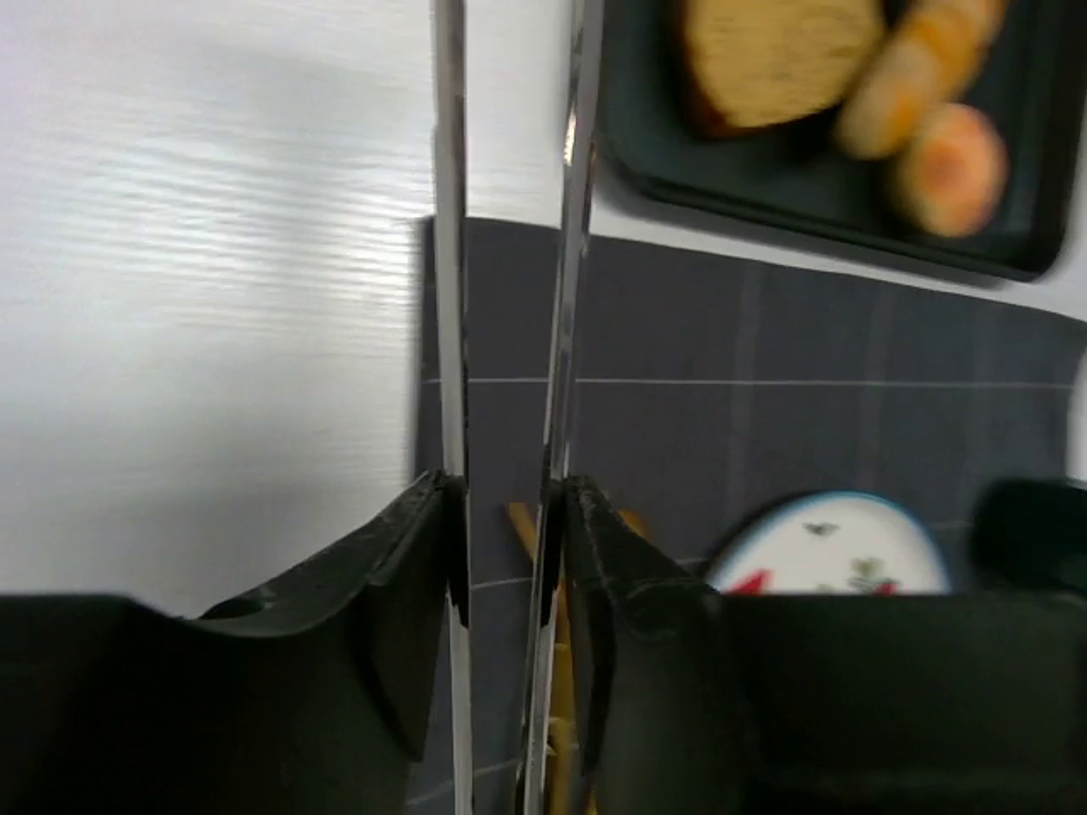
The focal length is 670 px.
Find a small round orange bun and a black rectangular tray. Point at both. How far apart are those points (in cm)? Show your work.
Small round orange bun: pixel (948, 179), depth ≈ 33.7 cm
Black rectangular tray: pixel (778, 177), depth ≈ 33.1 cm
Gap across the image ≈ 9.0 cm
Depth gap = 33.7 - 33.1 = 0.6 cm
Straight-line distance = √(gap across the image² + depth gap²) = √(9.0² + 0.6²) = 9.0 cm
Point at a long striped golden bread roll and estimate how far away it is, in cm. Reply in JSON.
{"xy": [929, 60], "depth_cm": 29.3}
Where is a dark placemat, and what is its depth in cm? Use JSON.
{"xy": [744, 386], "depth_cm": 33.5}
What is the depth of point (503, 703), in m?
0.293
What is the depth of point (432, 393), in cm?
26.6
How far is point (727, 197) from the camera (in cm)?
31.5
